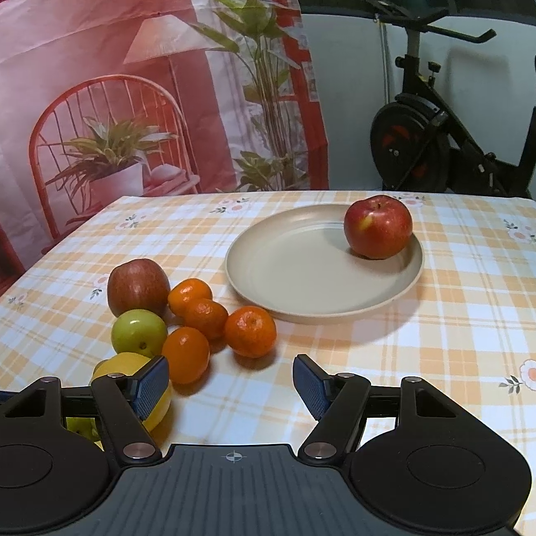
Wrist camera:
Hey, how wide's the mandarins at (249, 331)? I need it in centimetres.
Around 4.0 cm, I'd say.
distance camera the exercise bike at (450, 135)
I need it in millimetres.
The camera is 867 mm from the exercise bike at (450, 135).
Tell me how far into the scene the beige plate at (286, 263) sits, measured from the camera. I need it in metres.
About 0.318 m from the camera.
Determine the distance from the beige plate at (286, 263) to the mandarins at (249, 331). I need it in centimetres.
My estimate is 12.1 cm.
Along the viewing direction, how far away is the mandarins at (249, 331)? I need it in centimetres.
It's about 22.0 cm away.
